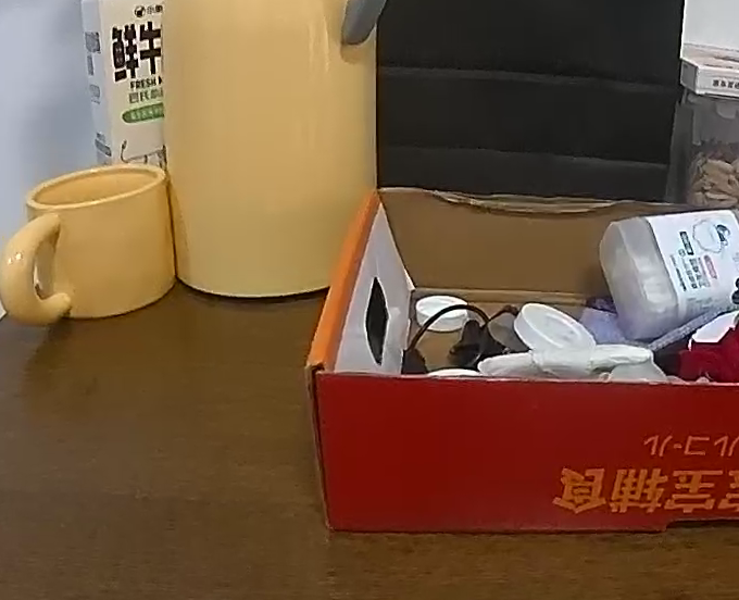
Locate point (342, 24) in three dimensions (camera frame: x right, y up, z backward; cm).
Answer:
(-2.0, 16.2, -46.1)

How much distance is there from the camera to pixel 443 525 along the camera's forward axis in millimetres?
296

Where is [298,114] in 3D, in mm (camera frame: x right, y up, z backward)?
(-44, 110, -473)

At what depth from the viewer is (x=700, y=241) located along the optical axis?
1.383ft

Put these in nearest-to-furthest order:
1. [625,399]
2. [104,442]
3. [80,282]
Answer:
[625,399]
[104,442]
[80,282]

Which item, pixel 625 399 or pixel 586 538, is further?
pixel 586 538

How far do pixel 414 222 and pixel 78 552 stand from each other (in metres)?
0.274

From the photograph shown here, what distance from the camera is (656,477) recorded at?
10.89 inches

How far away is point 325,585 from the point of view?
277mm

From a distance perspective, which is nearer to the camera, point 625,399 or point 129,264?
point 625,399

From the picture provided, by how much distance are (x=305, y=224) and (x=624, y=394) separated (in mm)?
278

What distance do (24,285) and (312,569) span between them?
0.871 ft

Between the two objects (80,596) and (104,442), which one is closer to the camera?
(80,596)

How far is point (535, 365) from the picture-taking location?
0.323 metres

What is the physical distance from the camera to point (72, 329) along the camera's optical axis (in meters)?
0.487

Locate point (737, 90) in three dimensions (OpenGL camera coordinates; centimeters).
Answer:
(25.3, 15.5, -52.0)

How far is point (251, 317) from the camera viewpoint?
1.605 feet

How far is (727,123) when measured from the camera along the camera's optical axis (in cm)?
55.6

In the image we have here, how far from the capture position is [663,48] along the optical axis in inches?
21.81

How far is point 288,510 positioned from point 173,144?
272 mm

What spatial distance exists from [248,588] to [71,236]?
0.926ft

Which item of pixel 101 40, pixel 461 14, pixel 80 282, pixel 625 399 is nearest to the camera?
pixel 625 399

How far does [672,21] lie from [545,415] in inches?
15.83
